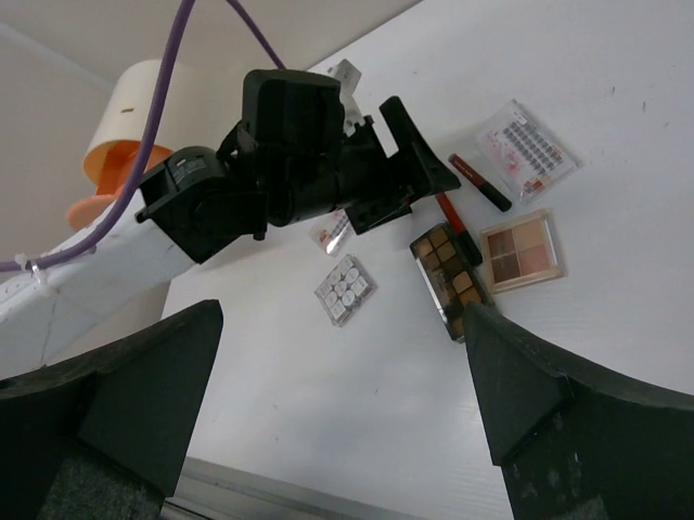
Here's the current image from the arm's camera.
> is the camera less than 90cm away from the point at (394, 38)
a: No
b: Yes
b
> Distance of the point at (179, 498) from the lens?
a: 20.2cm
b: 35.4cm
c: 61.9cm
c
> Looking at this photo, what's the depth of the point at (648, 194)?
a: 35.3cm
b: 75.2cm
a
> Please report the distance between the lens and the point at (629, 27).
a: 41.7cm
b: 77.9cm
c: 145.6cm
a
> the depth at the point at (663, 369)?
a: 63.3cm
b: 14.9cm
c: 30.7cm
c
> Ranking the point at (640, 488) and the point at (554, 445) by distance from the camera, which comes out farther?
a: the point at (640, 488)
b: the point at (554, 445)
b
